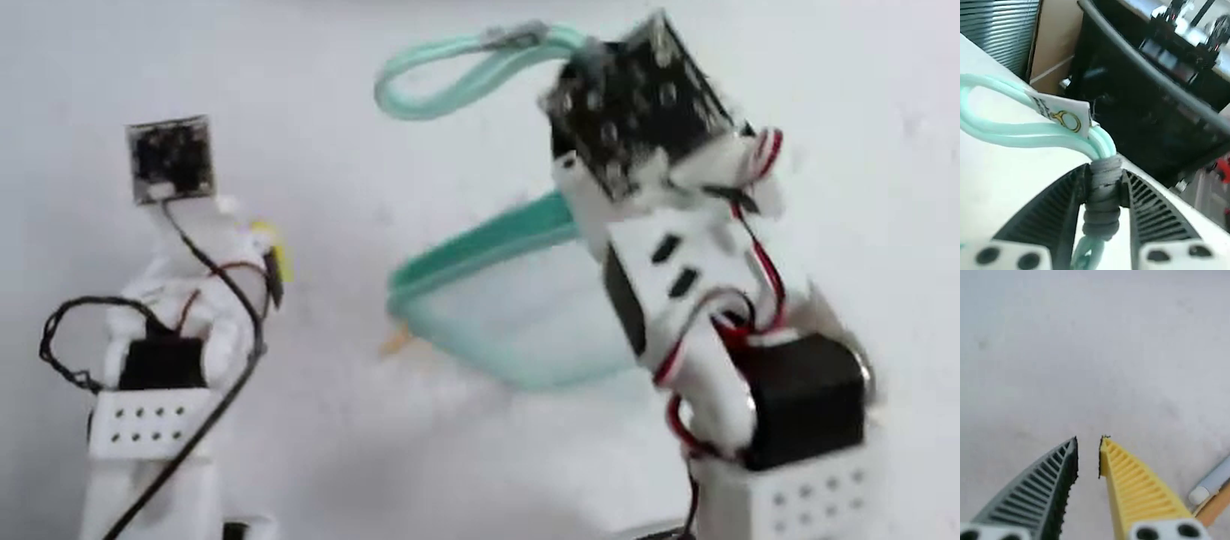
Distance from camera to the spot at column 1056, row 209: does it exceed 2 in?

Yes.

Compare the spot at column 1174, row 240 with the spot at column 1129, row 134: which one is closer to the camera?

spot at column 1174, row 240

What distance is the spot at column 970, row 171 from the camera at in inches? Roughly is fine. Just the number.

16

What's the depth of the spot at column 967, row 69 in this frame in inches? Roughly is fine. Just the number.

22

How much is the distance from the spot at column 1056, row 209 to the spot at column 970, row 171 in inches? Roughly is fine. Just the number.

14

